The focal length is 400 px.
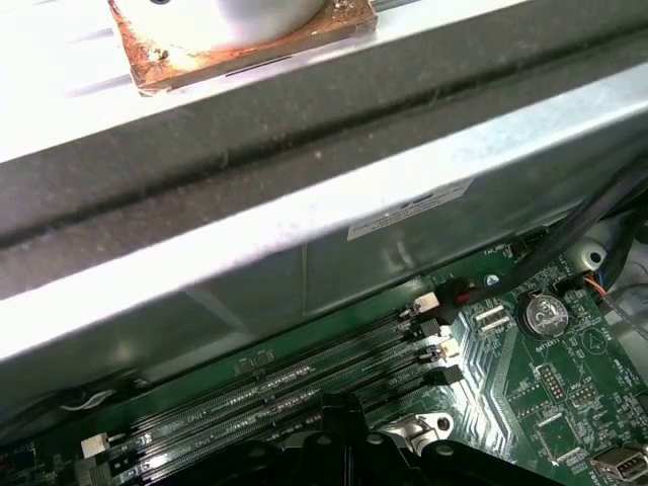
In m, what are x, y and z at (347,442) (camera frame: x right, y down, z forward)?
(0.006, 0.053, 0.109)

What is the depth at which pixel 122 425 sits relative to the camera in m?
0.164

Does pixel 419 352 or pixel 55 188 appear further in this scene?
pixel 419 352

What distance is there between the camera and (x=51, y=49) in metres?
0.252

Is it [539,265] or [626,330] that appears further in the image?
[626,330]

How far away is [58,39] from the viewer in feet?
0.834

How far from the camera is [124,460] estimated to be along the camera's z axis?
0.155 metres

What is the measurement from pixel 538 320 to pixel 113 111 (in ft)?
0.852

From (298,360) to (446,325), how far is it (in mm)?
66

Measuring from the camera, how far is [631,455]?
16.4cm

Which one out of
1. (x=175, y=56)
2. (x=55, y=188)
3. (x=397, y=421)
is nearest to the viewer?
(x=55, y=188)

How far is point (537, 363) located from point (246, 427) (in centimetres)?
13.4

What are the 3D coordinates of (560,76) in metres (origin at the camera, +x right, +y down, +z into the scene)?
(0.028, -0.020, 0.047)

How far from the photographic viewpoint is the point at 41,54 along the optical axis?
250 millimetres

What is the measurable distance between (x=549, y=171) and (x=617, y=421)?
0.443ft

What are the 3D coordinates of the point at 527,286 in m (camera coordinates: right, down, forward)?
(0.099, 0.019, 0.194)

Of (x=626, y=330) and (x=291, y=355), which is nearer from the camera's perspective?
(x=291, y=355)

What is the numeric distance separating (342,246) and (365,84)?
0.055 metres

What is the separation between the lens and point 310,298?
13.8 cm

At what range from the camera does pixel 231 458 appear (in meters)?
0.099

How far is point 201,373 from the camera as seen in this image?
6.82 inches

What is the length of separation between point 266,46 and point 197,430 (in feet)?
0.716

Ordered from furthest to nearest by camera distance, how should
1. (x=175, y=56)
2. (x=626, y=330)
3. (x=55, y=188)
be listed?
(x=175, y=56)
(x=626, y=330)
(x=55, y=188)
